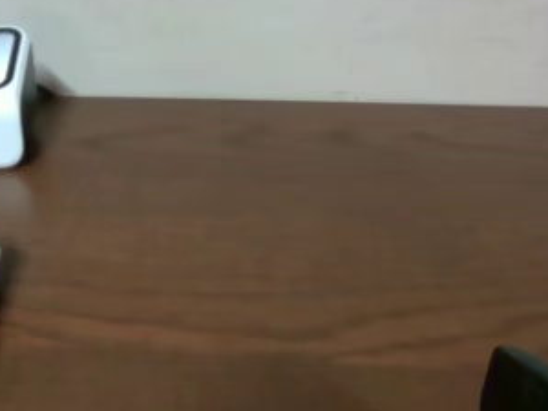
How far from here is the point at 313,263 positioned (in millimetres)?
391

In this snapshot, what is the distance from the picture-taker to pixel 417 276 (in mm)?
390

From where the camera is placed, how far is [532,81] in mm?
616

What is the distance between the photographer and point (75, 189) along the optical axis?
445 millimetres

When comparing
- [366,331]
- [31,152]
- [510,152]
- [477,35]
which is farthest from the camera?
[477,35]

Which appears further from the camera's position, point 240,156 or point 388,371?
point 240,156

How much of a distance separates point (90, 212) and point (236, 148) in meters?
0.150

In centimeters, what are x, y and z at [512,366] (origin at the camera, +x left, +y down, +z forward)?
(-3.4, 2.4, 9.5)

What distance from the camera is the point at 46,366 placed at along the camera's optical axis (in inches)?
11.72

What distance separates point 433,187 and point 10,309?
0.325 m

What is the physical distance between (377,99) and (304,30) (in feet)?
0.343

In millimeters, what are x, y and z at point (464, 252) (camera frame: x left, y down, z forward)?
(-122, 31, 414)

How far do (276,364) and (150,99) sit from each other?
36.1 cm

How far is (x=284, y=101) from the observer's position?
60.7cm

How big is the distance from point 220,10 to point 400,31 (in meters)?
0.171

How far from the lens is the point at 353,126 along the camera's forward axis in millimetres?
565

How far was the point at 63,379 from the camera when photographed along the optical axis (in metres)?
0.292

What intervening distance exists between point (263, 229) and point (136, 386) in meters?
0.158

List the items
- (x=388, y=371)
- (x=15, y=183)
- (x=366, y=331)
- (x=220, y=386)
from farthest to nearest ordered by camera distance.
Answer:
(x=15, y=183) > (x=366, y=331) > (x=388, y=371) > (x=220, y=386)

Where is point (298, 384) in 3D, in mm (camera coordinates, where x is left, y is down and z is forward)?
(-11, 91, 308)

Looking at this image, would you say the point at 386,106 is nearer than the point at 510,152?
No

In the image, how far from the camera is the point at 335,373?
0.316 m

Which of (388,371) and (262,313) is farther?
(262,313)
